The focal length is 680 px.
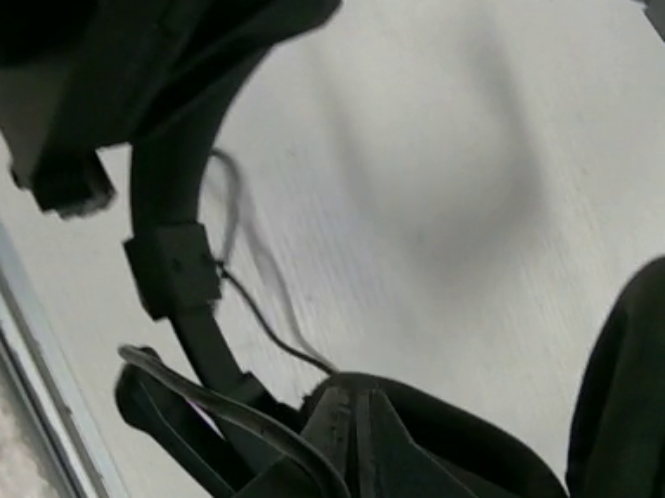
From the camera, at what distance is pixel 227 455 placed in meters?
0.19

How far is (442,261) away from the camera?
35.2 centimetres

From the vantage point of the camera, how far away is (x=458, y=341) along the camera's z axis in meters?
0.36

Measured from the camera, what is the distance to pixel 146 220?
199mm

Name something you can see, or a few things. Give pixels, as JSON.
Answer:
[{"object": "thin black cable", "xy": [210, 405]}]

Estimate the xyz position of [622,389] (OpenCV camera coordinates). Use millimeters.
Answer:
(66, 32, 151)

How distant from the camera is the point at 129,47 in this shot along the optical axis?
10.7 centimetres

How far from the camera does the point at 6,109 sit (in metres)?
0.12

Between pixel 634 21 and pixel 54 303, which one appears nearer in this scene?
pixel 634 21

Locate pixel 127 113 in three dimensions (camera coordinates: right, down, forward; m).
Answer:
(-0.036, -0.024, 0.123)

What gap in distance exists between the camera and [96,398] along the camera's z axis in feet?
1.26

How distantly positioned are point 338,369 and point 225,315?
0.221ft

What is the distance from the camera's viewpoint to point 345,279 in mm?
359

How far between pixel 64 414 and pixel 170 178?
0.24 m

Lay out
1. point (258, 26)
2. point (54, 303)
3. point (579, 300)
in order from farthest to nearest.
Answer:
point (54, 303), point (579, 300), point (258, 26)

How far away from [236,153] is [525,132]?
14.6 cm

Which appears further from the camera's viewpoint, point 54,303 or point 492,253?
point 54,303
